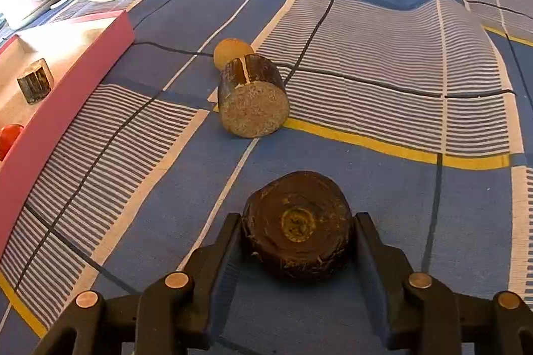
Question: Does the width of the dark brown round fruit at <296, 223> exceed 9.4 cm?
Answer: No

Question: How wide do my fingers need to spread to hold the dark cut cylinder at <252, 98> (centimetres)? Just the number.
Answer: 3.2

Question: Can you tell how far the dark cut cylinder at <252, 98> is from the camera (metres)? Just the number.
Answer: 0.140

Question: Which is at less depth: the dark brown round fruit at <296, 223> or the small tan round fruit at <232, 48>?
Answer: dark brown round fruit

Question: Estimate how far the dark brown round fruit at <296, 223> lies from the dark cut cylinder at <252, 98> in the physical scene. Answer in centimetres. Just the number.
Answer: 6.2

